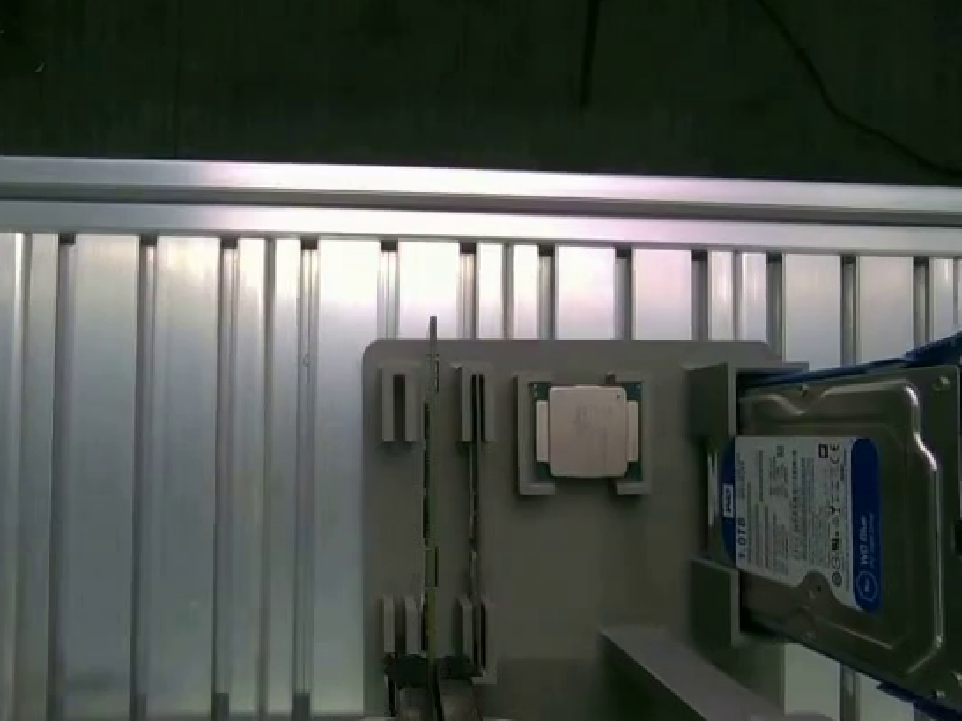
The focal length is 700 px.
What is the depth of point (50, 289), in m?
0.34
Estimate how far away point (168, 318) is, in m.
0.34
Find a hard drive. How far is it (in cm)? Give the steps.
Pixel: (839, 471)
Endpoints: (840, 371), (840, 660)
Size in pixels = 660 - 371 = 289 px
Real size ≈ 10.3 cm
Depth = focal length × real size / size in pixels = 700 × 10.3 / 289 = 24.9 cm
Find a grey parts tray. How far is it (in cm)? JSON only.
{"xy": [580, 556], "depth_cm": 33.9}
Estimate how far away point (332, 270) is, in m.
0.35
